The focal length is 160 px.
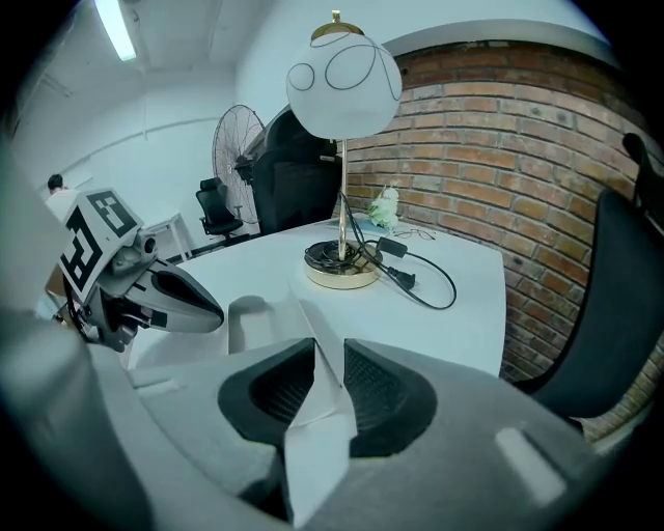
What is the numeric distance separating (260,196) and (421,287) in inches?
18.49

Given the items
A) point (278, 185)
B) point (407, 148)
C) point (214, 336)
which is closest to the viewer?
point (214, 336)

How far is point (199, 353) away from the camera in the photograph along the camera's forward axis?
139mm

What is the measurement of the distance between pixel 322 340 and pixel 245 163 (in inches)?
43.82

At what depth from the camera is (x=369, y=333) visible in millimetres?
173

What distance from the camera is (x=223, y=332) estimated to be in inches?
6.69

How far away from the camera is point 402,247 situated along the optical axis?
11.45 inches

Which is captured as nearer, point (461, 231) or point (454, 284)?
point (454, 284)

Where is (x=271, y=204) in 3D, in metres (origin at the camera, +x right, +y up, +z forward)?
(-0.190, 0.186, 0.455)

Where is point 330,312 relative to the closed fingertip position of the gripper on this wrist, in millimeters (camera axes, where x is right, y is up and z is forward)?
(4, -12, 99)

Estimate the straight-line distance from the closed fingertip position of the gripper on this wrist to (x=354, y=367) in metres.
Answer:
0.030

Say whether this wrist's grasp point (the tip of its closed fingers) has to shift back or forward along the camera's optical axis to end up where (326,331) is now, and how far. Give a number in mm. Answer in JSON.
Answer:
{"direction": "forward", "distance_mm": 72}

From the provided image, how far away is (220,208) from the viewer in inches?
79.18

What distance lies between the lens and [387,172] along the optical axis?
597 mm

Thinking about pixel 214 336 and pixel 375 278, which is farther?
pixel 375 278

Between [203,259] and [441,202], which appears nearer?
[203,259]

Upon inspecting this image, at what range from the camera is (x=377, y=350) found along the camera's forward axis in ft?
0.292

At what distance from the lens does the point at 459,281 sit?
0.245 meters

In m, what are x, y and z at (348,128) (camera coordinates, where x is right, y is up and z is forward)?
(0.019, 0.166, 0.155)

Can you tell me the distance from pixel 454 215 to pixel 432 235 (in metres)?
0.138

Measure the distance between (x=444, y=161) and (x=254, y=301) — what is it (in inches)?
26.50

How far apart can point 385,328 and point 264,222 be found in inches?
18.82

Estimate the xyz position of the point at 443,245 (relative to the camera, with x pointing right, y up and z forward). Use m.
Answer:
(0.310, 0.053, 0.385)

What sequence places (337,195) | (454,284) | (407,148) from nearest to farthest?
(454,284), (407,148), (337,195)

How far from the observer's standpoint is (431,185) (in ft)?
1.584

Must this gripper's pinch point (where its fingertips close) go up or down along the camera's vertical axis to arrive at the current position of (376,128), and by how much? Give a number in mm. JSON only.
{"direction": "up", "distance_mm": 219}

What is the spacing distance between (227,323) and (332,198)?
2.313ft
